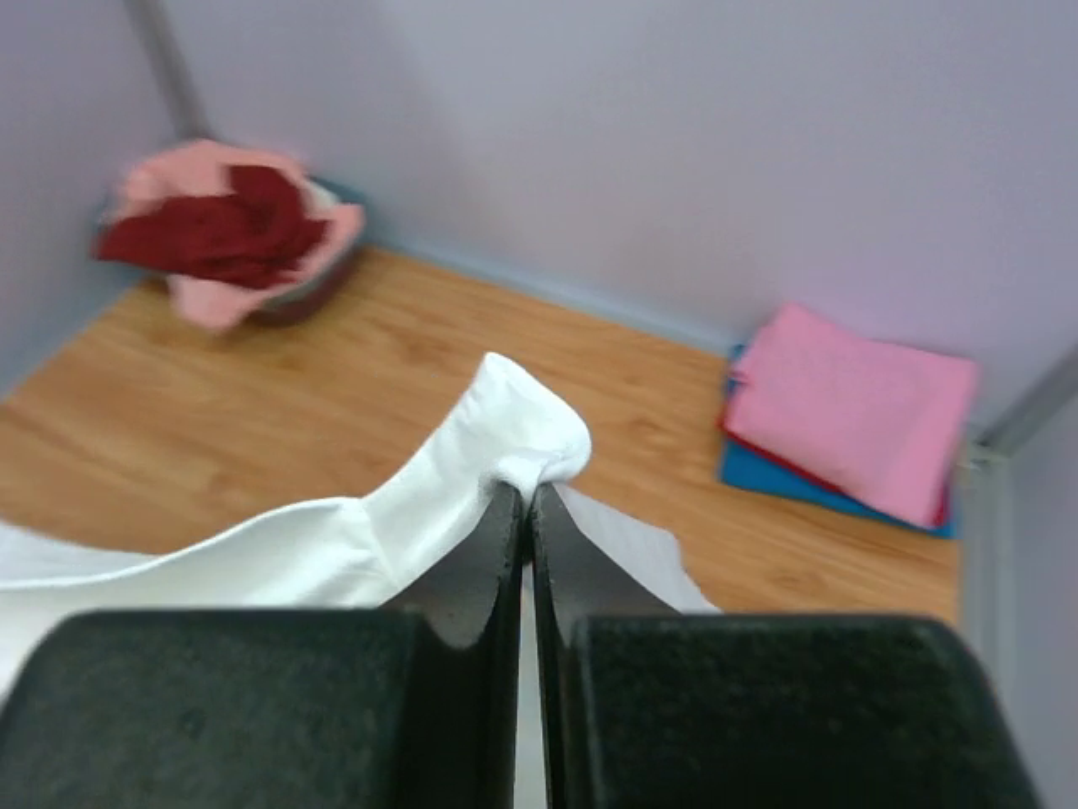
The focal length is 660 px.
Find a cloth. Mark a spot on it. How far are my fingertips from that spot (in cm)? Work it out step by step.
Where the fingertips would meet: at (526, 491), depth ≈ 14.9 cm
Cloth: at (866, 413), depth ≈ 69.3 cm
Ahead = object depth − fingertip depth = 69.3 − 14.9 = 54.4 cm
Right of the fingertips ≈ 35.9 cm
Down from the fingertips ≈ -0.7 cm
Straight-line distance = √(ahead² + right² + down²) = √(54.4² + 35.9² + (-0.7)²) = 65.2 cm
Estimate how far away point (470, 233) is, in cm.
93.1
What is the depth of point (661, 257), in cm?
83.1
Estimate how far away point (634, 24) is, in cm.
63.3
